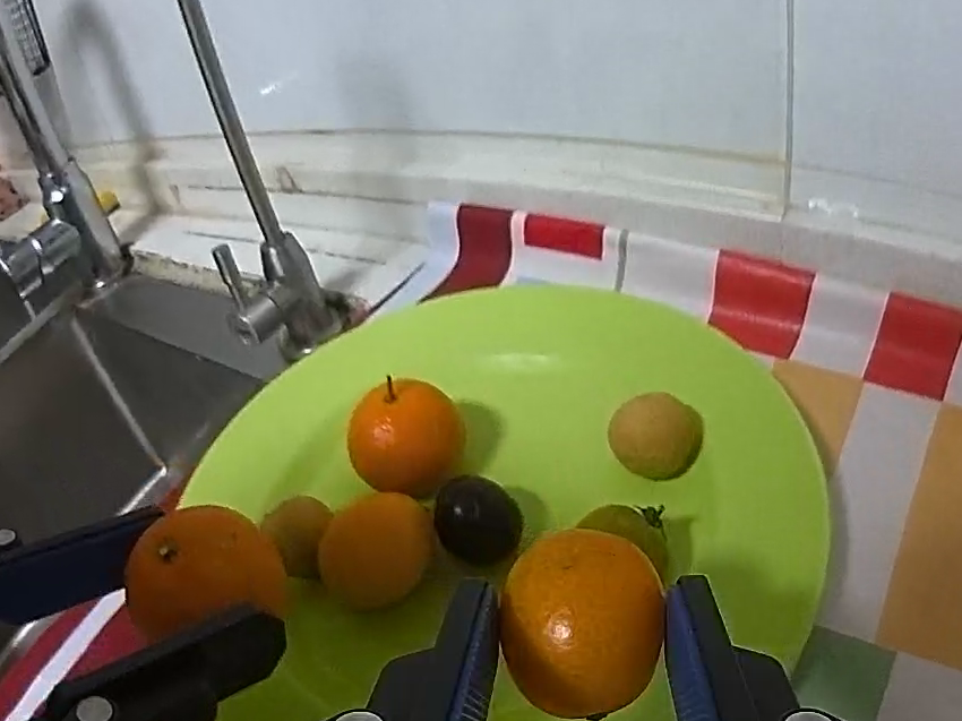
1. How wide is the yellow-green fruit at (655, 435) where the fingers would close on it?
0.03 metres
